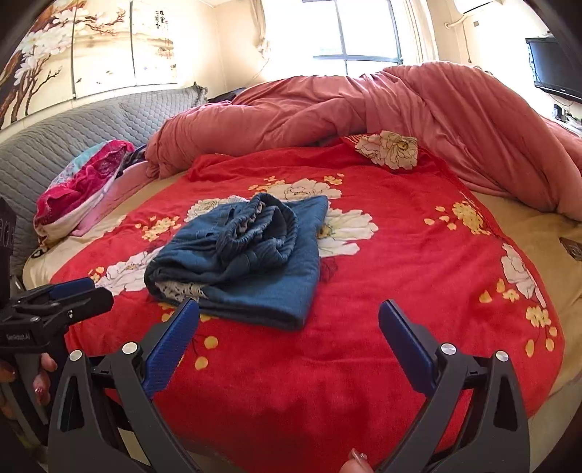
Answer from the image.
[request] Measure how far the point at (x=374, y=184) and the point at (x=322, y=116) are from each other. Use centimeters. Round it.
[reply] 27 cm
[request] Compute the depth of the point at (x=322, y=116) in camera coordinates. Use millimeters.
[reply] 556 mm
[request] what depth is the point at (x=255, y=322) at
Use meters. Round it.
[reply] 0.18 m
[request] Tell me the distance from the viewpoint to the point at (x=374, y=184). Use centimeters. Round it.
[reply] 44 cm
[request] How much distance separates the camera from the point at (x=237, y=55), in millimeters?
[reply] 2210 mm
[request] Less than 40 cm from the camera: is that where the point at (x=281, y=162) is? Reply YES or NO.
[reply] NO
